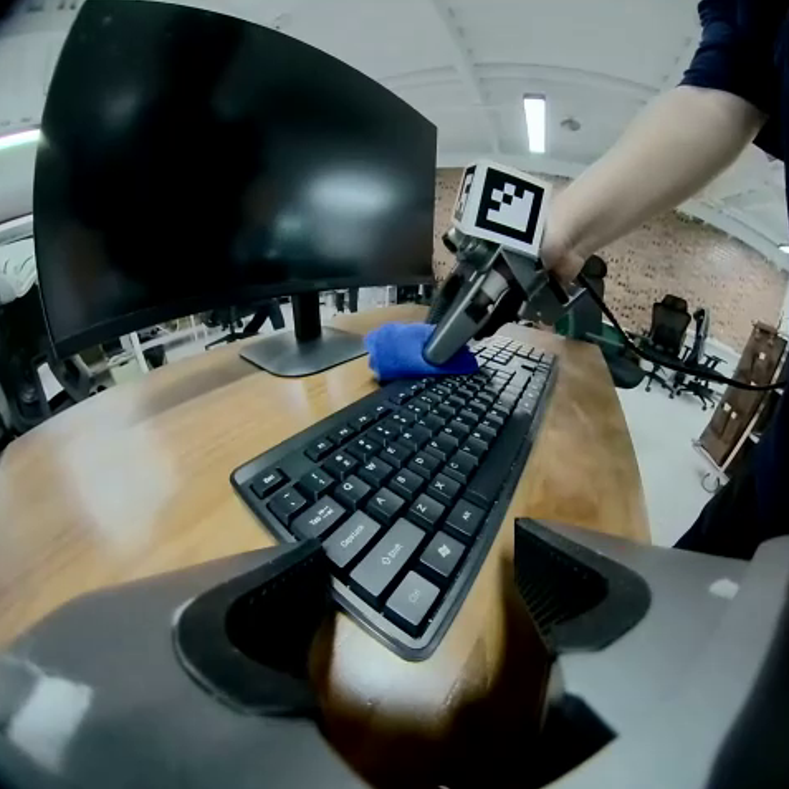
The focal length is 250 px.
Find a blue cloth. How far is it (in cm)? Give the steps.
Pixel: (397, 344)
Edge pixels: (419, 324), (423, 376)
Apparent span = √((423 − 419)² + (376 − 324)²) = 52 px
Real span ≈ 5.5 cm
Depth = focal length × real span / apparent span = 250 × 5.5 / 52 = 26.4 cm
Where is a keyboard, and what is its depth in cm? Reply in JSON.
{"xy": [404, 482], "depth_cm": 13.1}
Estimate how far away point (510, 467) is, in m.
0.153
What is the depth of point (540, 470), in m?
0.179
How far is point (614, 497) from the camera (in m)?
0.153
